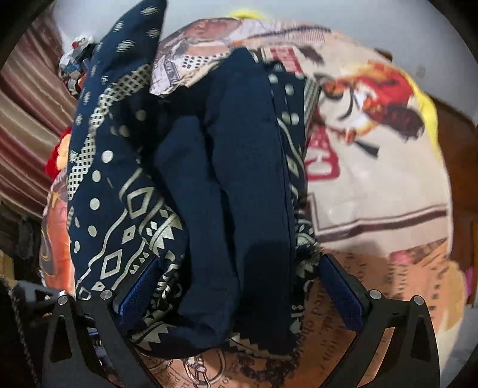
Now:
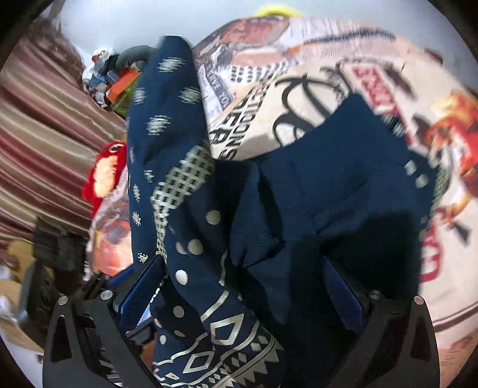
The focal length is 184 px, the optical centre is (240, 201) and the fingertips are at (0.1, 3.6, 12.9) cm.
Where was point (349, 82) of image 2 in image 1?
[263, 57]
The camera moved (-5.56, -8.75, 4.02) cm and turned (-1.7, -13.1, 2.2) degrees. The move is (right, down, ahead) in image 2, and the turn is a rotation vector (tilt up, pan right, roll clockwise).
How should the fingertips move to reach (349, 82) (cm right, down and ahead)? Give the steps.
Same point in image 1: (263, 57)
Lens distortion: too large to triangulate
Depth ≈ 15.5 cm
Right of the camera ≈ 12.8 cm
Down from the camera ≈ -14.0 cm
Offset = (right, down, depth) - fingertips = (12.8, -14.0, 15.5) - (0.1, 3.6, 12.9) = (12.7, -17.6, 2.6) cm
Would closing now pinch that exact spot? no
